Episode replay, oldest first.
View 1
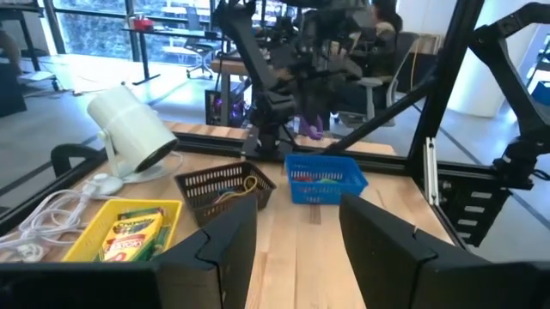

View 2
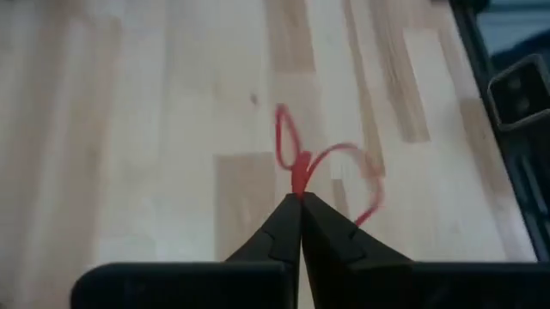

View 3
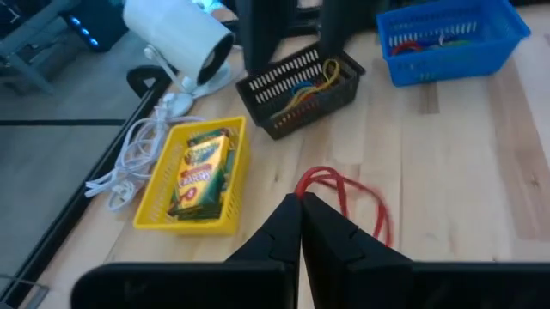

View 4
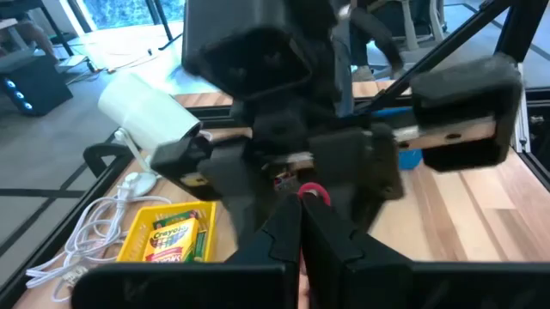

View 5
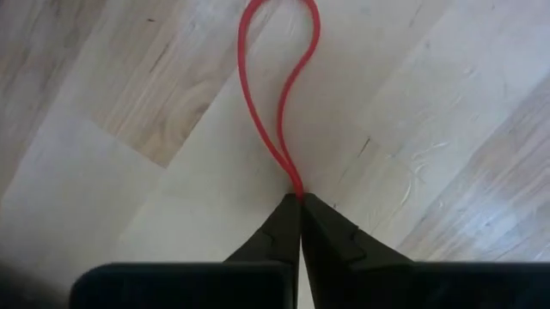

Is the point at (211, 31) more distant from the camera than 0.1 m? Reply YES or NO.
NO

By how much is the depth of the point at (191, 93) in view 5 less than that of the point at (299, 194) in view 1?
0.444 m

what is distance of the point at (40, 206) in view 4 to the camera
about 1.790 m

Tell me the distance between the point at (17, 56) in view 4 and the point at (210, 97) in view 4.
about 3.346 m

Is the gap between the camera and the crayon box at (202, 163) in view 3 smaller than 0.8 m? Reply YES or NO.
YES

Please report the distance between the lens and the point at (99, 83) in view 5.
about 0.090 m

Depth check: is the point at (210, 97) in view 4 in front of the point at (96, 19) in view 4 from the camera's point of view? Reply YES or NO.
YES

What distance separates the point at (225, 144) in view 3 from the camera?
about 0.354 m

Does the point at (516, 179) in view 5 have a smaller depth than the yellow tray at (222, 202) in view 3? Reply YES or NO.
YES

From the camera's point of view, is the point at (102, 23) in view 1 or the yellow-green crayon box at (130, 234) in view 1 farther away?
the point at (102, 23) in view 1

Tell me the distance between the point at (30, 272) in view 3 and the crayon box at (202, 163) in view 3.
about 0.279 m

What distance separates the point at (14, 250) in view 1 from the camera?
about 0.350 m

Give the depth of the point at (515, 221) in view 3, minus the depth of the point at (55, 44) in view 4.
-3.567 m

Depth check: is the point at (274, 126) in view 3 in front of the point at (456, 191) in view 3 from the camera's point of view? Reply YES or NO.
NO

